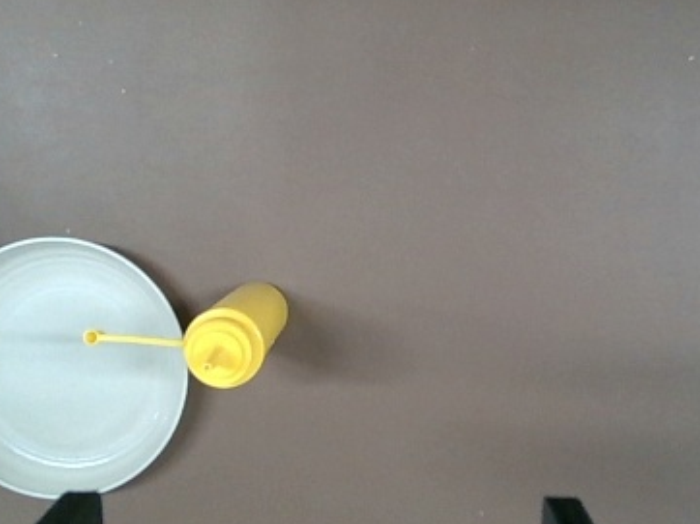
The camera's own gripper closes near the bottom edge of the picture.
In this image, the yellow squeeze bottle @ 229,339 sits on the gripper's left.
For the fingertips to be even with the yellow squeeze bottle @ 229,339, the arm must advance 27 cm.
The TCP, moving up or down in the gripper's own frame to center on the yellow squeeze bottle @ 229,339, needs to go 3 cm down.
